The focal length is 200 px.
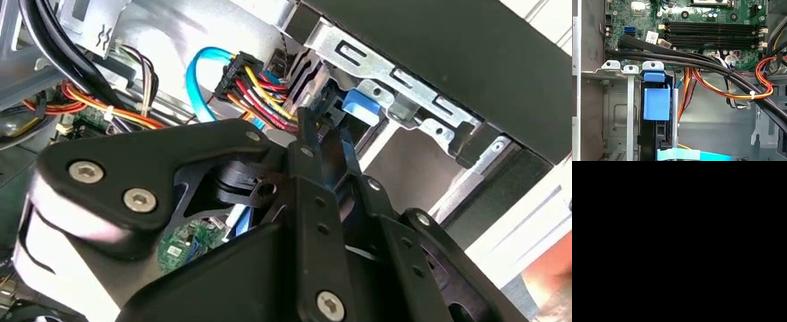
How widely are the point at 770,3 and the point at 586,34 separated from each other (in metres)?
0.282

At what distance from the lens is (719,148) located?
324mm

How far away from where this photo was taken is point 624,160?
25.2 cm

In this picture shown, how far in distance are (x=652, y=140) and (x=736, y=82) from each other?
13.6 cm

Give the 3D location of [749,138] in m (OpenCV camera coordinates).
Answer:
(0.117, 0.098, 0.332)

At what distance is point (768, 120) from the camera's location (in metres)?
0.274

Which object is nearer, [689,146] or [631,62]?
[631,62]

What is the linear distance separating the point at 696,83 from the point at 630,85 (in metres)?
0.179

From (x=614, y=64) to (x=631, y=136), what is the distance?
0.062 m

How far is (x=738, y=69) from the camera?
1.029 feet

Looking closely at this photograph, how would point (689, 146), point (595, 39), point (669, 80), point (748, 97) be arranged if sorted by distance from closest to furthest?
point (669, 80), point (748, 97), point (595, 39), point (689, 146)

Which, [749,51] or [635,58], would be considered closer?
[635,58]

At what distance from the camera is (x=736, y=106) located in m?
0.278

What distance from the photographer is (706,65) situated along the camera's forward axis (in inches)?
9.68

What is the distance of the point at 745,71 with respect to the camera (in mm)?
318

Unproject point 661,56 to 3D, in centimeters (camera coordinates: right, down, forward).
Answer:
(-2.1, -2.8, 23.4)

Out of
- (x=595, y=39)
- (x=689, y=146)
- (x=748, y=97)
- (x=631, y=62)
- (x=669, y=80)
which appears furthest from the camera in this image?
(x=689, y=146)

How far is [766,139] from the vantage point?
273mm

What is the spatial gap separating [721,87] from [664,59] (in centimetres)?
13.5

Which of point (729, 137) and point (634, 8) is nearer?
point (634, 8)

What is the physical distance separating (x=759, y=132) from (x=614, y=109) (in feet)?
0.712

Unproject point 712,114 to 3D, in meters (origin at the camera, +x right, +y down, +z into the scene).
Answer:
(0.054, 0.056, 0.327)

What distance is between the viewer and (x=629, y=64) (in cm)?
29.9
